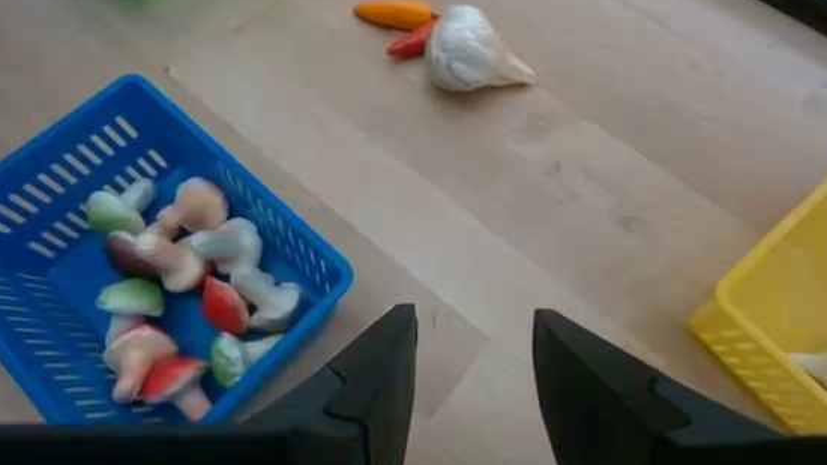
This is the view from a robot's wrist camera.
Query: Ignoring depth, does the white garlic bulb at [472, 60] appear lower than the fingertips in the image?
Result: No.
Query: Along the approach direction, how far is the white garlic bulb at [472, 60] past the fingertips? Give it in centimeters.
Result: 18.8 centimeters.
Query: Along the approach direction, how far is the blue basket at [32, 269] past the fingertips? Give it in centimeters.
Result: 12.1 centimeters.
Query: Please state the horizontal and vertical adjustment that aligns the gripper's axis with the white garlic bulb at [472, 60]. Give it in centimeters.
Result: Right by 1.0 centimeters, up by 5.5 centimeters.
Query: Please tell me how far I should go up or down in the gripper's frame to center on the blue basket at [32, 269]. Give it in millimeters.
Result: Down by 40 millimeters.
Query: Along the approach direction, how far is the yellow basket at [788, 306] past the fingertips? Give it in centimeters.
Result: 12.5 centimeters.
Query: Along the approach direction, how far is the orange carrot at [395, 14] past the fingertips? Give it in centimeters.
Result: 24.2 centimeters.
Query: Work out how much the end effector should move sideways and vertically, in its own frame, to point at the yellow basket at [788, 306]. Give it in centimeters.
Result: Right by 17.1 centimeters, down by 6.2 centimeters.
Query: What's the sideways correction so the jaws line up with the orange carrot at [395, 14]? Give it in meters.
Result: Left by 0.035 meters.
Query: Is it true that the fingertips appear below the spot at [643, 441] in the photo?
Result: No.
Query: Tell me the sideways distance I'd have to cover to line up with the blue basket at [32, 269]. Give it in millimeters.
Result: Left by 207 millimeters.
